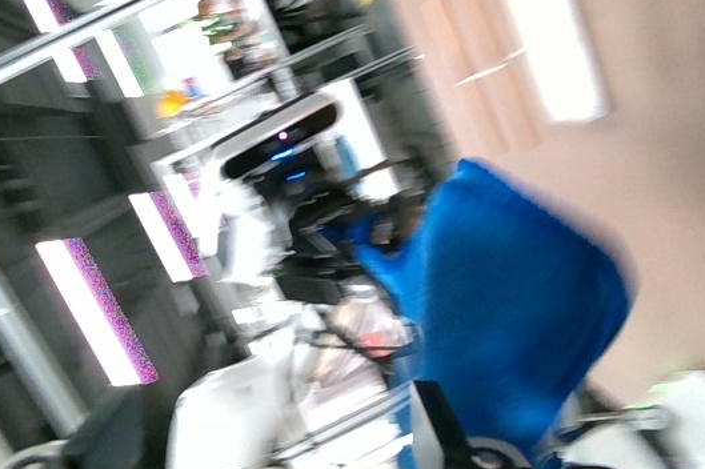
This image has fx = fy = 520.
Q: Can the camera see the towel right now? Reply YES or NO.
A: YES
